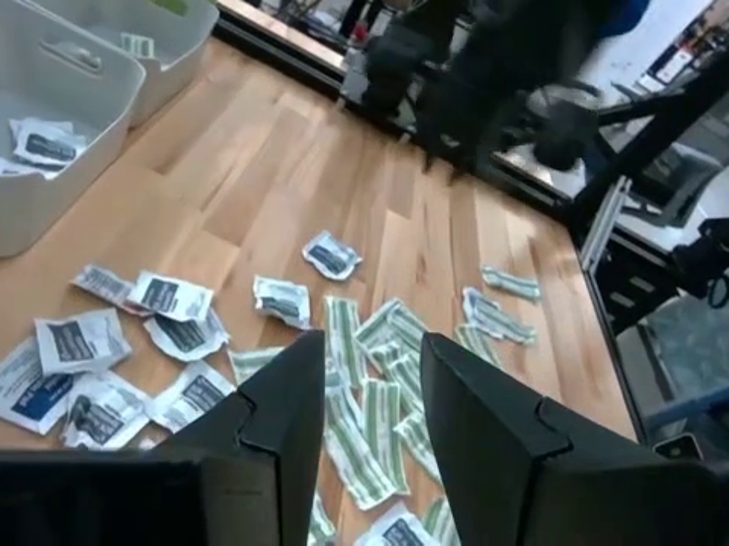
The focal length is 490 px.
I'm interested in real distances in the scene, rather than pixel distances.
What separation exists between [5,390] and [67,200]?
0.155 m

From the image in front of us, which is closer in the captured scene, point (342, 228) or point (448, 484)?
point (448, 484)

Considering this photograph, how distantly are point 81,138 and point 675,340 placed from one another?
2.805 m

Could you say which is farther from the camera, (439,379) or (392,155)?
(392,155)

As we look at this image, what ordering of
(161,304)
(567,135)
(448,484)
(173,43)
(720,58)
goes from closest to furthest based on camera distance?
(448,484) → (161,304) → (567,135) → (173,43) → (720,58)

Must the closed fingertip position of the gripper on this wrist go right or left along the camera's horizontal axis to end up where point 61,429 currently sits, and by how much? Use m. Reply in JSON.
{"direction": "left", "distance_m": 0.174}

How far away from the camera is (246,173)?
508 millimetres

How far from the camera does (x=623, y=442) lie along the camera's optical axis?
64 mm

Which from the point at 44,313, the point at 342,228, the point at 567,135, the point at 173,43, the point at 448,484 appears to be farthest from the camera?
the point at 173,43

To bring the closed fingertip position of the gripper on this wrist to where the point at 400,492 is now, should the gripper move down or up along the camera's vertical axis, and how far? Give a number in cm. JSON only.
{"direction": "down", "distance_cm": 13.4}

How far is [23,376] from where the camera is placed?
0.272 meters

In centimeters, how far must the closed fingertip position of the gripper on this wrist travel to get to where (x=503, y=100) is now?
27.4

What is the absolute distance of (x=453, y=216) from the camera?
0.659 m

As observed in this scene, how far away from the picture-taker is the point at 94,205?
38.3cm

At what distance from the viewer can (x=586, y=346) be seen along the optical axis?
599 millimetres

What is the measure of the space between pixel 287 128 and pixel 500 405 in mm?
585

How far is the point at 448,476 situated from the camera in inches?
3.54

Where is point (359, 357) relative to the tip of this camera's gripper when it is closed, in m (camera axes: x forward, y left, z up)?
(0.299, 0.008, -0.050)

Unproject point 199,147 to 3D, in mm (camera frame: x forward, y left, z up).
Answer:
(499, 171, 130)

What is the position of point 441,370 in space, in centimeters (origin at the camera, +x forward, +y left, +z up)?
(9.2, -1.4, -1.8)

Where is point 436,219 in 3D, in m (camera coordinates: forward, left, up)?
(0.631, -0.090, 0.068)

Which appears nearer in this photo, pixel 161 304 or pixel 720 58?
pixel 161 304

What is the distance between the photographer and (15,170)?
36.4 centimetres

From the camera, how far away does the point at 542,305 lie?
613 millimetres

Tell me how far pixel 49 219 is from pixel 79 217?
0.033m

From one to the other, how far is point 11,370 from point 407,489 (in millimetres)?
267

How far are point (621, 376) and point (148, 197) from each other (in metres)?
0.552
